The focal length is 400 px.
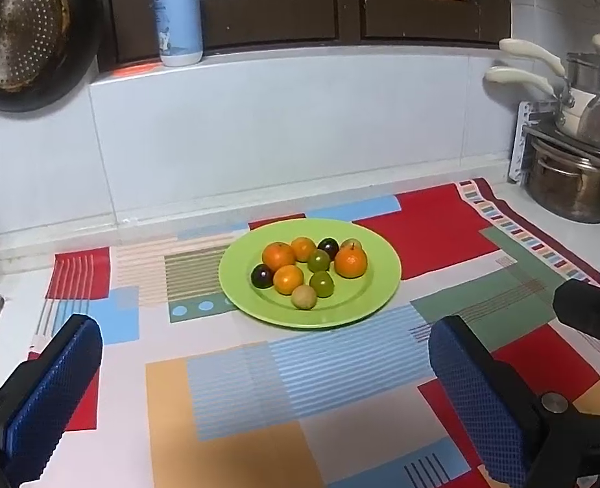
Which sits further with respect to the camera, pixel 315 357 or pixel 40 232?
pixel 40 232

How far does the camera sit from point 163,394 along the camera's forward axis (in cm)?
33.8

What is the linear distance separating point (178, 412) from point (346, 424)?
0.15m

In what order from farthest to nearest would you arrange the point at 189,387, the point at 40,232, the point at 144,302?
the point at 40,232 → the point at 144,302 → the point at 189,387

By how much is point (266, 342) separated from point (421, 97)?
44.4 centimetres

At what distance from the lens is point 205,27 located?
49.4 centimetres

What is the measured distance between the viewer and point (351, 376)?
359 millimetres

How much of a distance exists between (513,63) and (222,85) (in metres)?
0.53

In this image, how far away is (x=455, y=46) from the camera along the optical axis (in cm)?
62.7

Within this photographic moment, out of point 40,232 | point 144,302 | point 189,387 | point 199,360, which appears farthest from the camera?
point 40,232

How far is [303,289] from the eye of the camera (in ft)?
1.41

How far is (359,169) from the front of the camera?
617mm

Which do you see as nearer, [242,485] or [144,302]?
[242,485]

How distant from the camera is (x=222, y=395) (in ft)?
1.12

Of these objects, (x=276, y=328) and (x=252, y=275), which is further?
(x=252, y=275)

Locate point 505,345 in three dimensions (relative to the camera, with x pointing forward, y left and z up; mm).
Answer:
(375, -219, -111)

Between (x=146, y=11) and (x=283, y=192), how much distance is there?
1.096 feet

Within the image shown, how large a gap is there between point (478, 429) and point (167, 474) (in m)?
0.28

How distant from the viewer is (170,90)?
464 millimetres

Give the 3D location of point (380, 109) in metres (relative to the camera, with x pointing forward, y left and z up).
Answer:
(0.574, -0.125, 0.202)

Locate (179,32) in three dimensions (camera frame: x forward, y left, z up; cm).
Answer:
(43.4, 15.0, 26.5)

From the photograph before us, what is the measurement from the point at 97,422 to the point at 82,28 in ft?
1.39

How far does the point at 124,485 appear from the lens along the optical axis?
25.2 centimetres
